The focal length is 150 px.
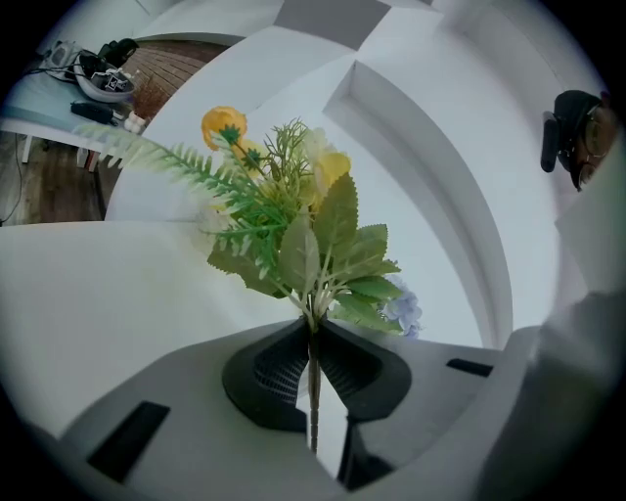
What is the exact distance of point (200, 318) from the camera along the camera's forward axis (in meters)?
0.227

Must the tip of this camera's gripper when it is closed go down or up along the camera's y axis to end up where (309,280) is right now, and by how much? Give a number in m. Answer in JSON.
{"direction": "up", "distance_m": 0.031}

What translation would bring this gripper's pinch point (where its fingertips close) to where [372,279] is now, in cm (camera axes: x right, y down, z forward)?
(3.8, -2.9, -0.3)

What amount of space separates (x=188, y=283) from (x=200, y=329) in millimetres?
96

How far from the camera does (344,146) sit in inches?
17.38

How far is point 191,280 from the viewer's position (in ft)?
0.841

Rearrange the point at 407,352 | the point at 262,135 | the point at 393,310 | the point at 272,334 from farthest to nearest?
the point at 262,135
the point at 393,310
the point at 272,334
the point at 407,352

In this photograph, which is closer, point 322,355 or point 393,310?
point 322,355

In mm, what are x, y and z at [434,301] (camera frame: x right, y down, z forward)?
(517, 230, 497)

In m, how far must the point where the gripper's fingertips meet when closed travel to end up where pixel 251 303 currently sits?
0.305

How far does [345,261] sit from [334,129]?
0.540 meters

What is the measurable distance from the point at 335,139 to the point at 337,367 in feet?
1.901

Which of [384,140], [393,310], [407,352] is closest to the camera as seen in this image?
[407,352]

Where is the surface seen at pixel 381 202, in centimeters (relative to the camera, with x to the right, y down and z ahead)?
(23.6, -15.4, 46.0)

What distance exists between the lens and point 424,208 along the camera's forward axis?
46.0cm

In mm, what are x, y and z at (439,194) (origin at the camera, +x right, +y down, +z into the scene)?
(496, -208, 450)

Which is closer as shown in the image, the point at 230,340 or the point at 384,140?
the point at 230,340

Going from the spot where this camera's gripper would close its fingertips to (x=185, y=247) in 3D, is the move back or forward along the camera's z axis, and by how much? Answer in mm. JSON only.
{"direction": "forward", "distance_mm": 184}

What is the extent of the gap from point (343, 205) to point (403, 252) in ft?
1.593

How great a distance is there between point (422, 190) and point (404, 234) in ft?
0.606

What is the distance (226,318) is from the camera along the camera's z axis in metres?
0.259

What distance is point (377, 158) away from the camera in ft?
1.455

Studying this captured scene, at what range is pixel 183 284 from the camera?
9.42 inches

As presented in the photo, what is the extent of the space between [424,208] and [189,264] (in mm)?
740

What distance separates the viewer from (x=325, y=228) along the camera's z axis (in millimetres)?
101

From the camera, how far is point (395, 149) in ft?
1.433

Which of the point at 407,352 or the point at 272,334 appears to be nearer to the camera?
the point at 407,352
